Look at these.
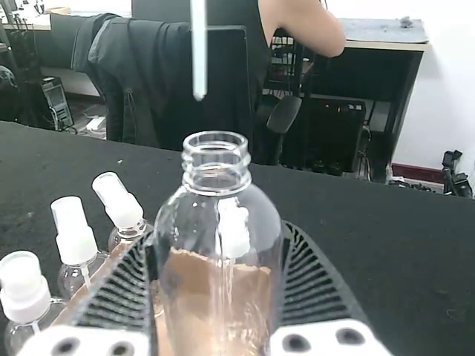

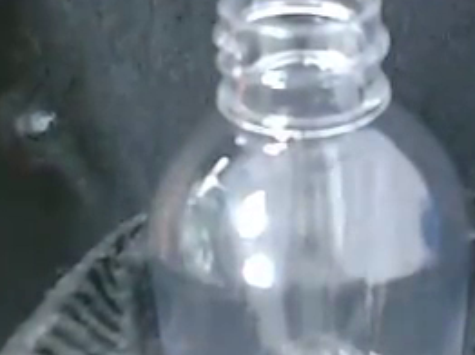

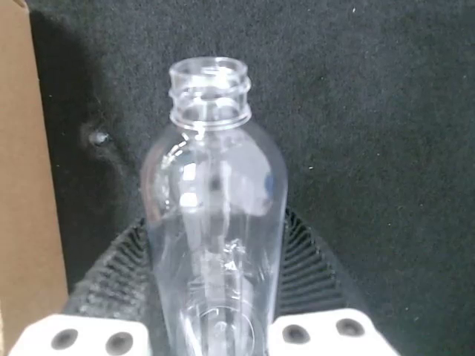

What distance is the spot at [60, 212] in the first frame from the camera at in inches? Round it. Roughly 8 inches.
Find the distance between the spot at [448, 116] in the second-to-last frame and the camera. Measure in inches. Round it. 7 inches, roughly.
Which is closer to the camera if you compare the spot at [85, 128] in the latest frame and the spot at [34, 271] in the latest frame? It looks like the spot at [34, 271] in the latest frame is nearer.
